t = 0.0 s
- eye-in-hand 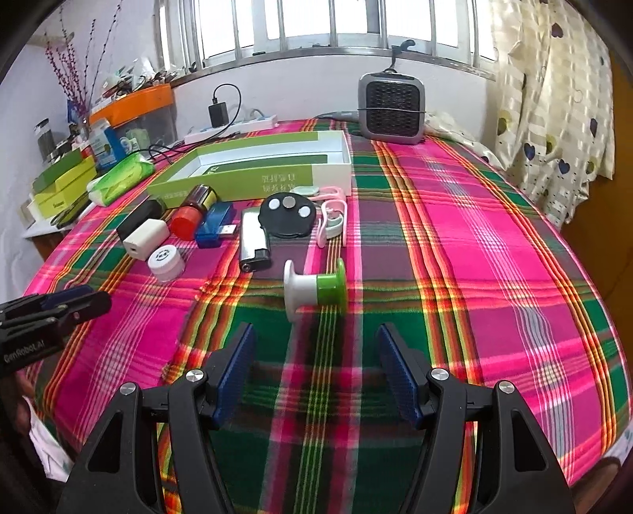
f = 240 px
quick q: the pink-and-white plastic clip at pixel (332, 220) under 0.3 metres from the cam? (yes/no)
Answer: yes
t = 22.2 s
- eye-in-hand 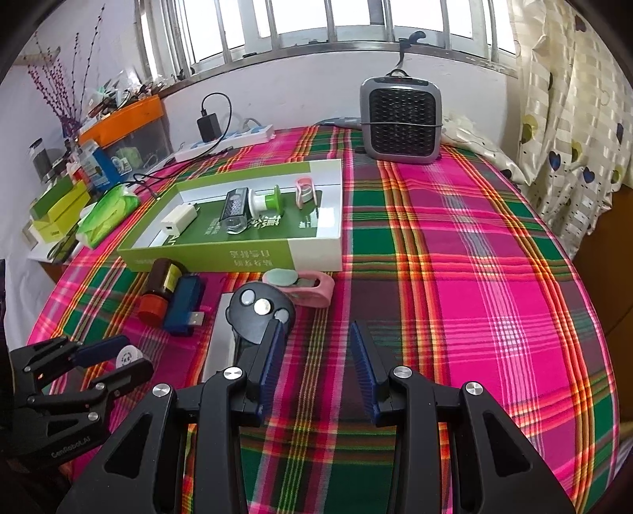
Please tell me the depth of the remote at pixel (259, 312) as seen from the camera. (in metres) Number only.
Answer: 0.153
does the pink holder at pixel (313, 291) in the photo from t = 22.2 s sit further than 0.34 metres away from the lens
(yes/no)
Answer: no
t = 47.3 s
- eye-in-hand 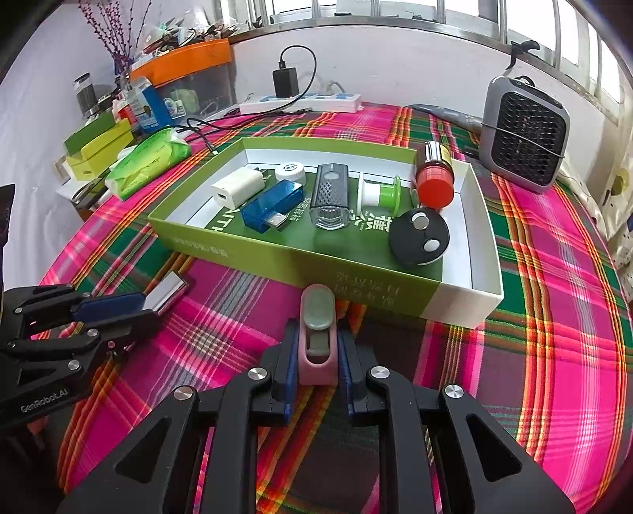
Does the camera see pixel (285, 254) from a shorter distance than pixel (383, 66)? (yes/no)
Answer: yes
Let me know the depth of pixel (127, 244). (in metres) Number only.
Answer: 0.198
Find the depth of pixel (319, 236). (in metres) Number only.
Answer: 0.172
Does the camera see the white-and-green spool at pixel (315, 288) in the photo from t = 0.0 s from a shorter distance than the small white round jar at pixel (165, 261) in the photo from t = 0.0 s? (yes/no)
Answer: yes
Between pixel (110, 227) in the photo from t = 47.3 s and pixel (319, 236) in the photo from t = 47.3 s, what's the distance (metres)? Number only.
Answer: 0.265
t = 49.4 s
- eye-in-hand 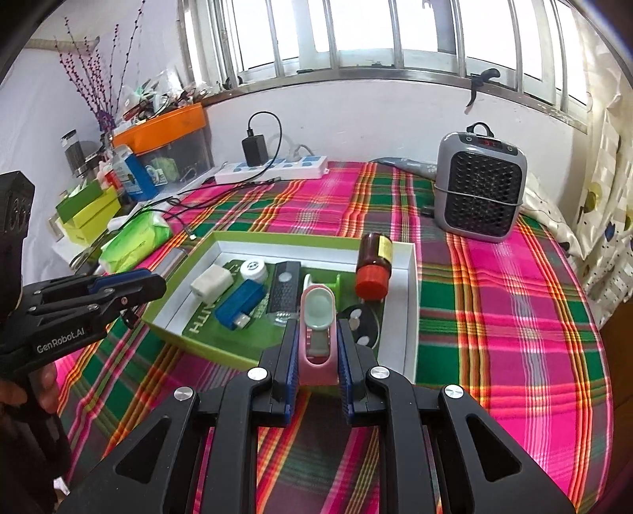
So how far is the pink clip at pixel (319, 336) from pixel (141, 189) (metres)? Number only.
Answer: 0.671
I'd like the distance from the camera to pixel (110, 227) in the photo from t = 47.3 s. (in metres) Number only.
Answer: 0.223
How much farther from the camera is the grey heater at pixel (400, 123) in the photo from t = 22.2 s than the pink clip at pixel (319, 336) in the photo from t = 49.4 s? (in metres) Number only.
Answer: 0.166
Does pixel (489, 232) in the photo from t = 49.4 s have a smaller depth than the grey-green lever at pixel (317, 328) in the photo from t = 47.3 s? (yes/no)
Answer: no
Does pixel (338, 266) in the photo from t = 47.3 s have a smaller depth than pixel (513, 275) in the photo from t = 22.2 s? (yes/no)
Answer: yes
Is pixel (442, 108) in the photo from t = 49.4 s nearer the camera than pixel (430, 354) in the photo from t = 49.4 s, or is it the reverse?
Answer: pixel (430, 354) in the photo from t = 49.4 s
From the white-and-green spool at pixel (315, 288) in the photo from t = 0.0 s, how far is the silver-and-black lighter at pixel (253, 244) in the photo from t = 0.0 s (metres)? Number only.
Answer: 0.074
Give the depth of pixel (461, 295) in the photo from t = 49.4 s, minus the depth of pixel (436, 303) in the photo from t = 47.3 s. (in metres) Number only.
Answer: 0.099
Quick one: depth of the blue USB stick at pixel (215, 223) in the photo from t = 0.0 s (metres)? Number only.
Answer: 0.191
